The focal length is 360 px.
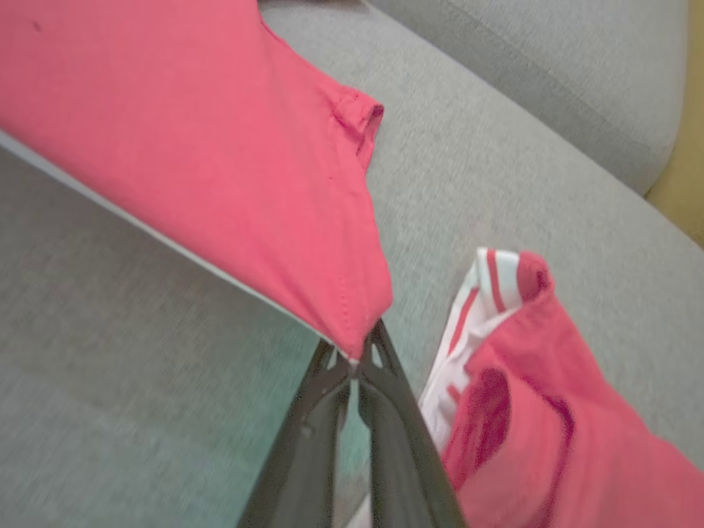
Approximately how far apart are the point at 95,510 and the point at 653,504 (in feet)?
0.575

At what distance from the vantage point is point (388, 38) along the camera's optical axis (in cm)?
23.6

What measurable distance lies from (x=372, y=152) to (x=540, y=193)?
11.3cm

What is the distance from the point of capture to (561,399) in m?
0.112

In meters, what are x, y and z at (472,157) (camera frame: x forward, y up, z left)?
(0.210, 0.060, -0.068)

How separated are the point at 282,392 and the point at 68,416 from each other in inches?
2.63

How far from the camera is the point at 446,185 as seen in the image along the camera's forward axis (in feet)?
0.630

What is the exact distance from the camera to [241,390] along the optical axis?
123mm

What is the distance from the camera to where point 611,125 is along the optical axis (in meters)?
0.362

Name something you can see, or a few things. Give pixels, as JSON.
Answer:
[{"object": "garment", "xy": [353, 347]}]

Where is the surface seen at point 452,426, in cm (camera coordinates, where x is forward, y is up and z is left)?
(11.5, -5.4, -3.3)

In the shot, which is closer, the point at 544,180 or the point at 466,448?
the point at 466,448

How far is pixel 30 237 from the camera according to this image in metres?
0.121

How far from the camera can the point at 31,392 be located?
0.105 m

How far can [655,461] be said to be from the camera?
0.114 meters

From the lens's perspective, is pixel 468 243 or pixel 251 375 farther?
pixel 468 243

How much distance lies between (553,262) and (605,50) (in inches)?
11.95

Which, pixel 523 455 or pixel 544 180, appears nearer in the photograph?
pixel 523 455
